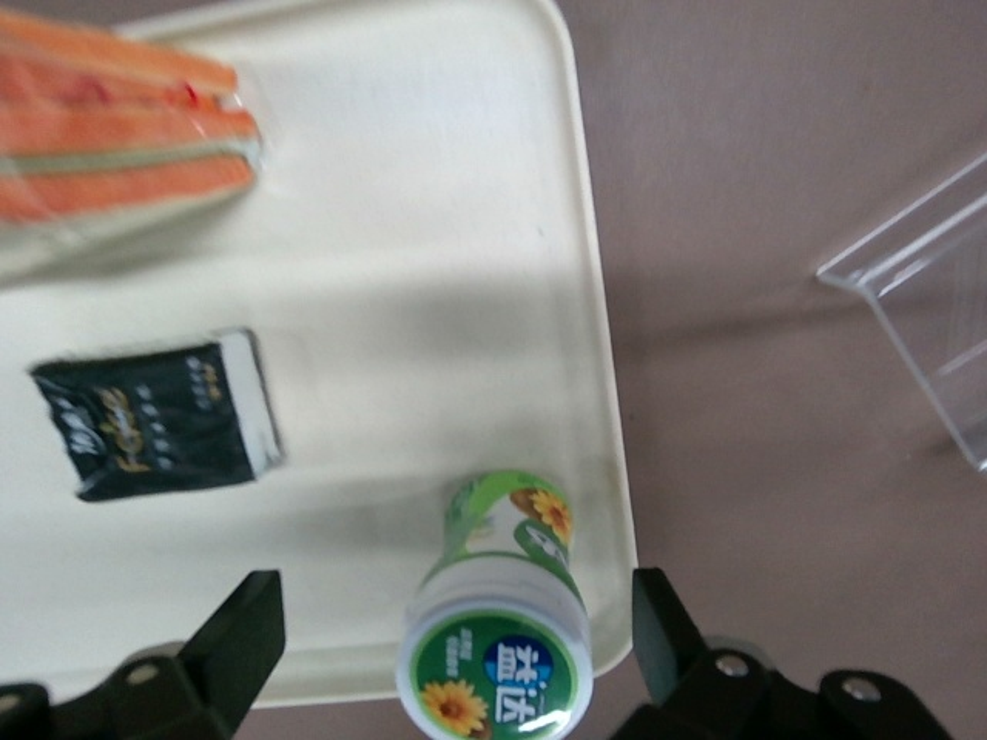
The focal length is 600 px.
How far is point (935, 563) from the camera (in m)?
0.232
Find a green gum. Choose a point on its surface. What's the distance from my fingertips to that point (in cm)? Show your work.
Where the fingertips would meet: pixel (463, 575), depth ~ 15.5 cm
Green gum: pixel (500, 617), depth ~ 15.1 cm
Forward = object depth - fingertip depth = 15.1 - 15.5 = -0.4 cm
Right of the fingertips ~ 1.0 cm
Down from the fingertips ~ 1.0 cm
Straight-line distance = sqrt(forward**2 + right**2 + down**2) = sqrt((-0.4)**2 + 1.0**2 + 1.0**2) = 1.5 cm
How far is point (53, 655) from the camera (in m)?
0.276
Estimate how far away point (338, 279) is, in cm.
21.9
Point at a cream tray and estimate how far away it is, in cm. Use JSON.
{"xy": [463, 233], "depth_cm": 21.2}
